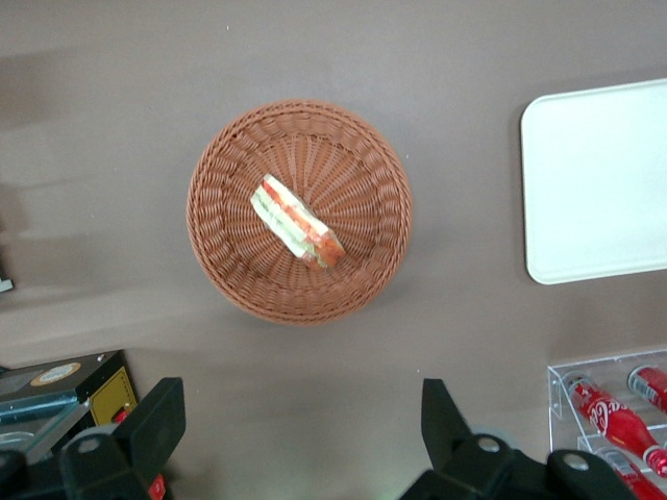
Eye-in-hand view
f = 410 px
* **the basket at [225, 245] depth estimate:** 22in.
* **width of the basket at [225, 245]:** 12in.
